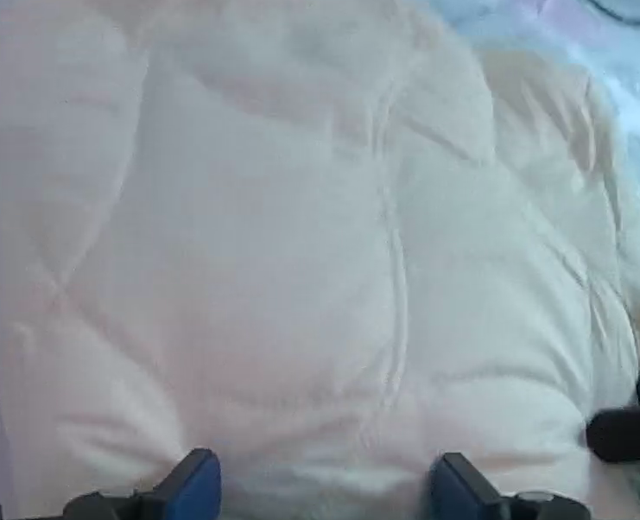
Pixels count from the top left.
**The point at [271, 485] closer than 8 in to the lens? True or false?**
True.

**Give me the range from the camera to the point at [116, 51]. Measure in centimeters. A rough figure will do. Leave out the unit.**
21

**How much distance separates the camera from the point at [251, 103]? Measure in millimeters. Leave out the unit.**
201

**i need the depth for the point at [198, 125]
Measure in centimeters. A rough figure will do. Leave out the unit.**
19

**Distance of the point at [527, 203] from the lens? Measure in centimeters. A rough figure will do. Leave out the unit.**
22

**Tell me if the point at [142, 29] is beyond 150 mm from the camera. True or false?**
True.

